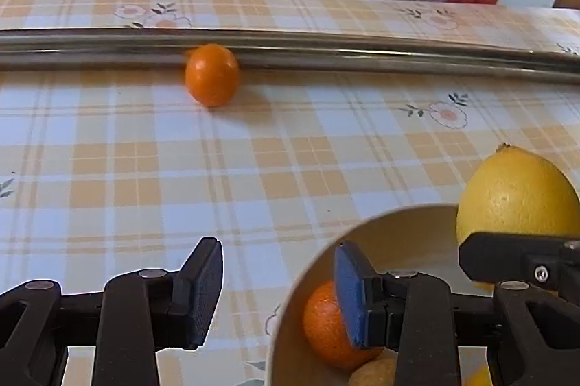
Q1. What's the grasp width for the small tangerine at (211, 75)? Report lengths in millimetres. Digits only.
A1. 35

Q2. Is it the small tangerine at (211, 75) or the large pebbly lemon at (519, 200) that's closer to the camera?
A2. large pebbly lemon

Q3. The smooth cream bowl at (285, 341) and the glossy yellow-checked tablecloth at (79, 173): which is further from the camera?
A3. glossy yellow-checked tablecloth

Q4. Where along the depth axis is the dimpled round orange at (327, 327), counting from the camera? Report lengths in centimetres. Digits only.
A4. 18.6

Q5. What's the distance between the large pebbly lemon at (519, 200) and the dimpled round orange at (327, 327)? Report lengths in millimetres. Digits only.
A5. 88

